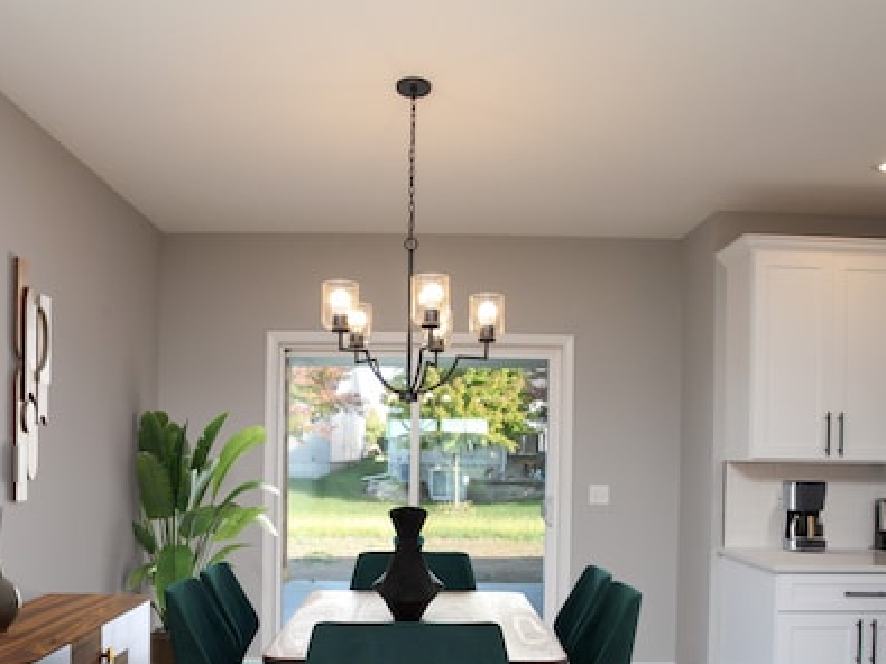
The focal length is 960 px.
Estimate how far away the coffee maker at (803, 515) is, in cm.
475.0
